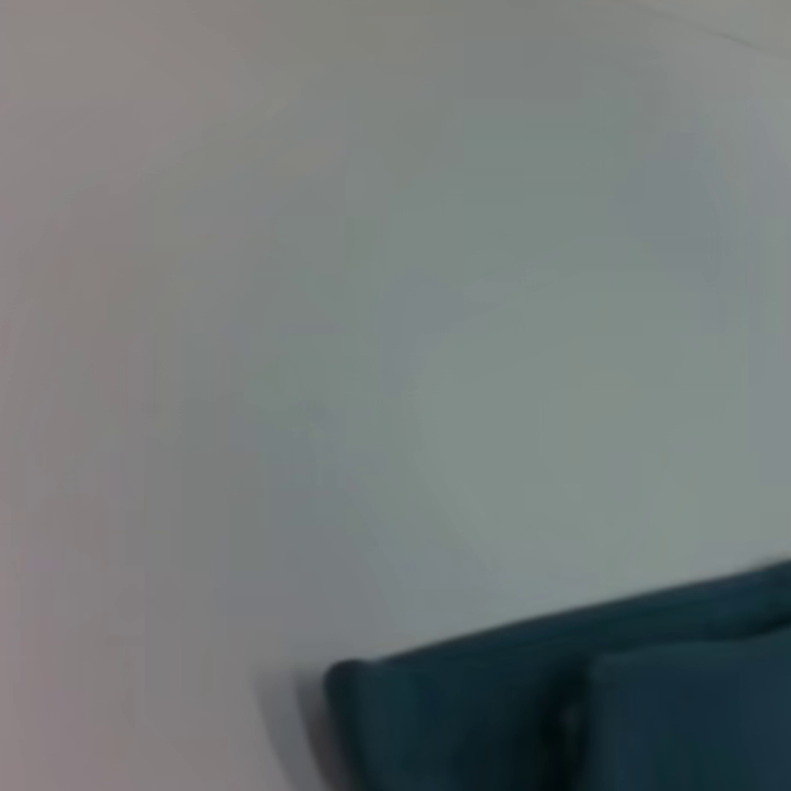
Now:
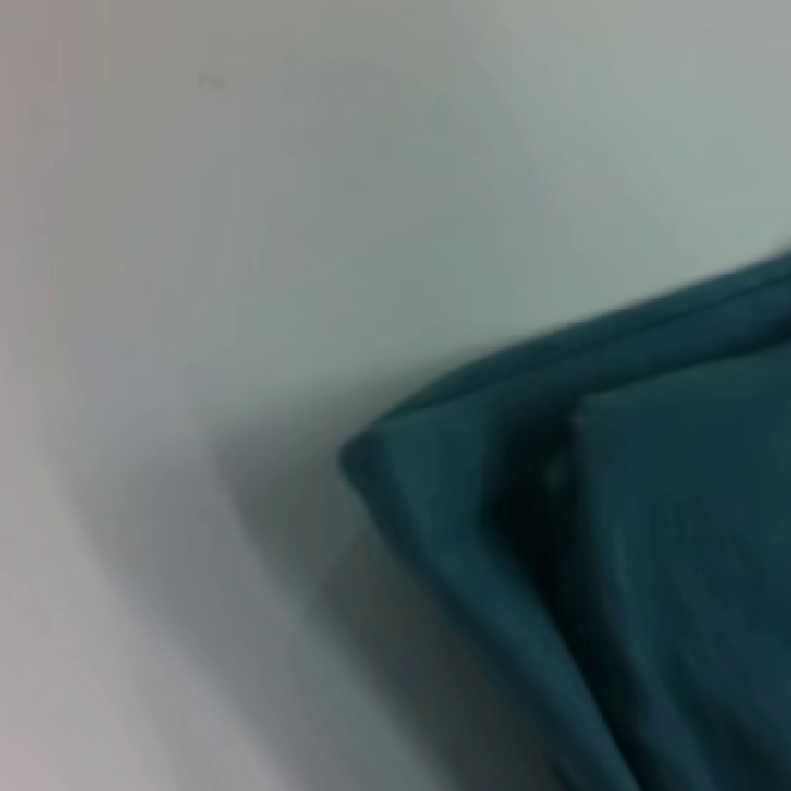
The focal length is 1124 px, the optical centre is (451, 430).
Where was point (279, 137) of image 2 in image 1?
[356, 442]
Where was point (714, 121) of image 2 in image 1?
[690, 458]
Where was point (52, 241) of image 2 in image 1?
[186, 502]
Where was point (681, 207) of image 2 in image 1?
[666, 521]
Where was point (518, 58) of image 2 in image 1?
[535, 400]
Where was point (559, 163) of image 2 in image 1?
[568, 479]
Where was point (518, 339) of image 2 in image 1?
[538, 610]
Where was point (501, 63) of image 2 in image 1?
[522, 403]
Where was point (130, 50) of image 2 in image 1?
[251, 374]
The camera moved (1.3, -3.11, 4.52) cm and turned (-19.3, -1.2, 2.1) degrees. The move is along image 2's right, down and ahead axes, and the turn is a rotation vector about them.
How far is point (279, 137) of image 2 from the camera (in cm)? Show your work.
Same point in image 1: (356, 442)
Lens distortion: small
Without the rotation = (356, 442) rotated by (19.3, 1.2, -2.1) degrees = (369, 54)
Parallax in x = 369 - 279 = 90 px
Pixels from centre = 369 - 451 = -82 px
Depth = (focal length × move right - pixels from centre × move ahead) / parallax = (1124 × 1.3 - (-82) × 4.52) / 90 = (1461.2 - (-370.64)) / 90 = 1831.84 / 90 = 20.4 cm
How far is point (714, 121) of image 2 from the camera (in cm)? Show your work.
Same point in image 1: (690, 458)
Lens distortion: small
Without the rotation = (690, 458) rotated by (19.3, 1.2, -2.1) degrees = (722, 57)
Parallax in y = 57 - 121 = -64 px
Pixels from centre = 57 - 430 = -373 px
Depth = (focal length × move down - pixels from centre × move ahead) / parallax = (1124 × (-3.11) - (-373) × 4.52) / (-64) = (-3495.64 - (-1685.96)) / (-64) = -1809.68 / (-64) = 28.3 cm
